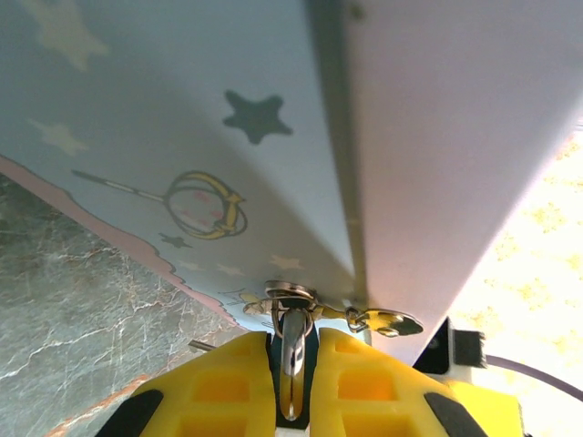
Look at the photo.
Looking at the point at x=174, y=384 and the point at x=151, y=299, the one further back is the point at x=151, y=299.
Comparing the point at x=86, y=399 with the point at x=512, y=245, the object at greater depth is the point at x=512, y=245.
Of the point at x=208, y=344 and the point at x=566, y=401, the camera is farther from the point at x=566, y=401.
